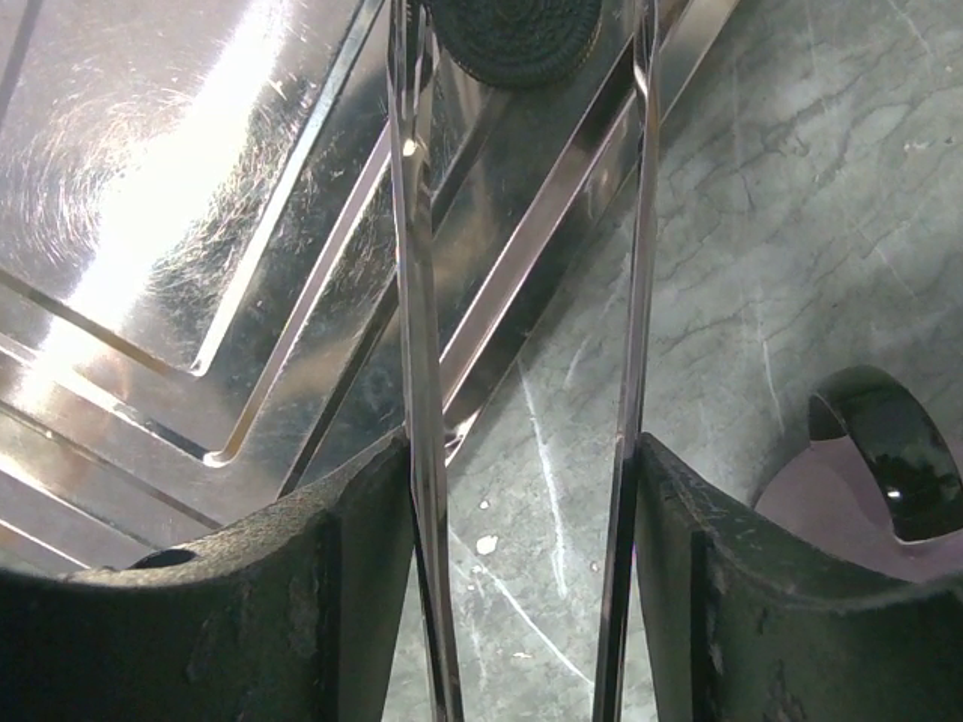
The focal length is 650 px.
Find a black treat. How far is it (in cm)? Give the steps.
Location: (515, 30)
Endpoints: (441, 45), (593, 45)
Size in pixels = 593 - 441 = 152 px
Actual size ~ 4.0 cm
Depth = focal length * actual size / size in pixels = 650 * 4.0 / 152 = 17.1 cm
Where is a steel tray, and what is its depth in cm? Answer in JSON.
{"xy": [112, 197], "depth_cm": 20.1}
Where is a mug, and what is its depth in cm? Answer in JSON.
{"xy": [885, 468], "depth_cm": 12.9}
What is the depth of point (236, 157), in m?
0.196
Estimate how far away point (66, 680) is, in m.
0.044
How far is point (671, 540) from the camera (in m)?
0.097
